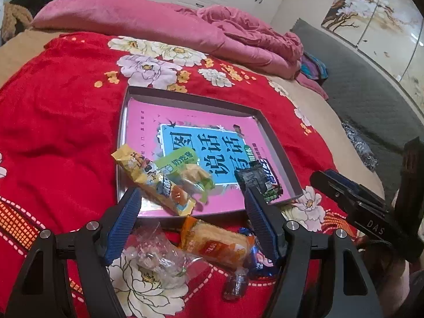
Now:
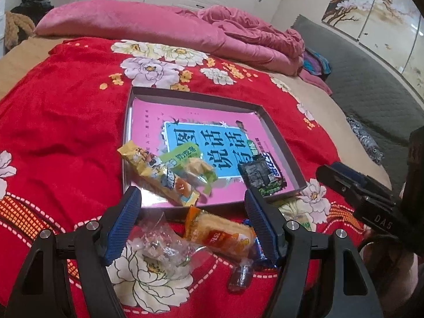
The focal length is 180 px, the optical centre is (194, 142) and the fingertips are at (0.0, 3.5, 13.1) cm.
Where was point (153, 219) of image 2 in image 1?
[148, 229]
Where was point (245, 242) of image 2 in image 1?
[241, 252]
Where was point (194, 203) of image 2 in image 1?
[190, 212]
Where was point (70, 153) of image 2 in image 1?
[61, 155]
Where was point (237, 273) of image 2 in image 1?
[233, 282]
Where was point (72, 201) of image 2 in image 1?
[64, 208]
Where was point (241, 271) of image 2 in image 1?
[237, 280]
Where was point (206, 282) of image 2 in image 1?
[201, 291]
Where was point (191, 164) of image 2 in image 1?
[188, 171]
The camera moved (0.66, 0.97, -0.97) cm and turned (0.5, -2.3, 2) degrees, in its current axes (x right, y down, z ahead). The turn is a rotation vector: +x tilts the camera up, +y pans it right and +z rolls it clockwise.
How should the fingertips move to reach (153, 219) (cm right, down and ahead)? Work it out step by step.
Same point in image 1: (148, 229)
Lens distortion: too large to triangulate
Estimated depth ≈ 17.0 cm
Right of the camera ≈ -4.2 cm
Down from the camera ≈ 8.0 cm
Offset = (right, down, depth) - fingertips = (-4.2, 8.0, 17.0) - (0.0, 3.5, 13.1) = (-4.2, 4.5, 3.9) cm
Between the fingers? no
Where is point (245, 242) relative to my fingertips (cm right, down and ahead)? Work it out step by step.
Same point in image 1: (241, 252)
Lens distortion: too large to triangulate
Estimated depth ≈ 18.1 cm
Right of the camera ≈ 5.9 cm
Down from the camera ≈ 11.7 cm
Offset = (right, down, depth) - fingertips = (5.9, 11.7, 18.1) - (0.0, 3.5, 13.1) = (5.9, 8.2, 5.0) cm
Between the fingers? no
